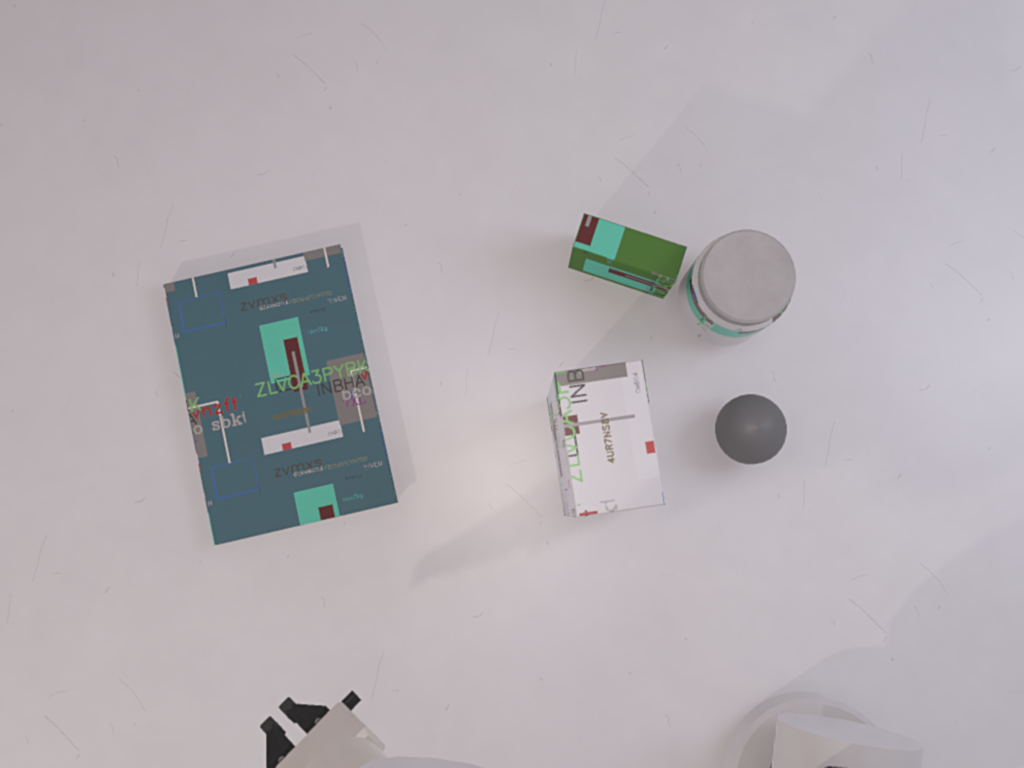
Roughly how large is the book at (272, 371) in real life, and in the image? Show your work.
Physical size ≈ 22.0 cm
Edge pixels: (249, 265), (306, 523)
Apparent size = sqrt((306 - 249)^2 + (523 - 265)^2) = 264 px
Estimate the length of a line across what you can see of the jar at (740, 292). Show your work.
Physical size ≈ 7.5 cm
Edge pixels: (701, 253), (771, 323)
Apparent size = sqrt((771 - 701)^2 + (323 - 253)^2) = 99 px
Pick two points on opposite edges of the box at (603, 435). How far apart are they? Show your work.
Physical size ≈ 9.7 cm
Edge pixels: (593, 367), (615, 511)
Apparent size = sqrt((615 - 593)^2 + (511 - 367)^2) = 146 px
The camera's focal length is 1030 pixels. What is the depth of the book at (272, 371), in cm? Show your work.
Depth = focal length * physical size / apparent size = 1030 * 22.0 / 264 = 85.8 cm
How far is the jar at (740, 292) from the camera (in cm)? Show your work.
Depth = focal length * physical size / apparent size = 1030 * 7.5 / 99 = 78.0 cm
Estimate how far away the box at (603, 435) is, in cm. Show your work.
Depth = focal length * physical size / apparent size = 1030 * 9.7 / 146 = 68.4 cm
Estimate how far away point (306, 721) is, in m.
0.715
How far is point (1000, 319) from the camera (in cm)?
86.9
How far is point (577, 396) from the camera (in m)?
0.691
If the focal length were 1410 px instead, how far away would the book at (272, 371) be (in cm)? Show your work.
Depth = focal length * physical size / apparent size = 1410 * 22.0 / 264 = 117.5 cm
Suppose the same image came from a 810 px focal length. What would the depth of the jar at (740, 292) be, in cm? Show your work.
Depth = focal length * physical size / apparent size = 810 * 7.5 / 99 = 61.4 cm
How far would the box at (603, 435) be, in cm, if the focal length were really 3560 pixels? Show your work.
Depth = focal length * physical size / apparent size = 3560 * 9.7 / 146 = 236.5 cm
